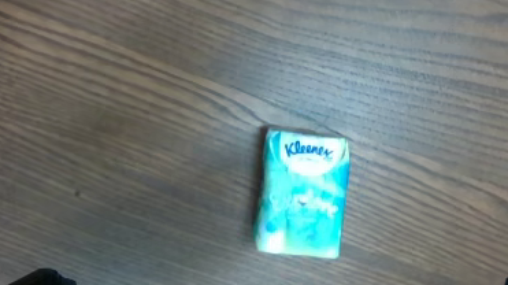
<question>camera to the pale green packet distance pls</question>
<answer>The pale green packet has a depth from the camera of 26.8 centimeters.</answer>
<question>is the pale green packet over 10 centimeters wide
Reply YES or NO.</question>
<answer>NO</answer>
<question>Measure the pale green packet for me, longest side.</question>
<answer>In real life, the pale green packet is about 7.3 centimeters long.</answer>
